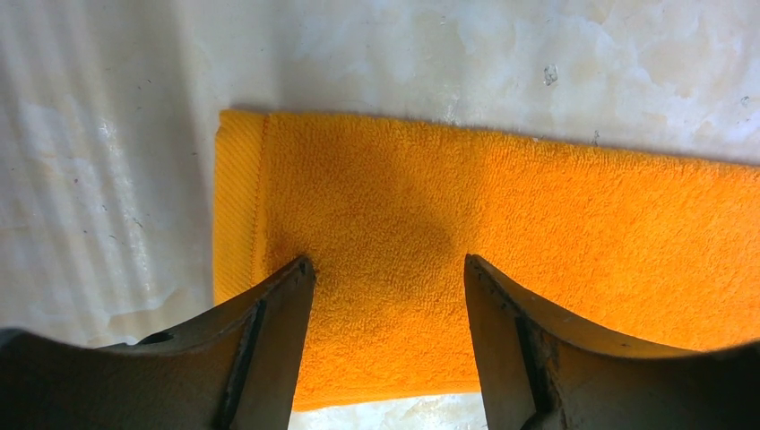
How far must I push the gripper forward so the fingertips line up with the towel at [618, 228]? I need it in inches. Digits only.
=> 1.1
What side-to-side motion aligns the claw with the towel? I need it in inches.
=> right 4.2
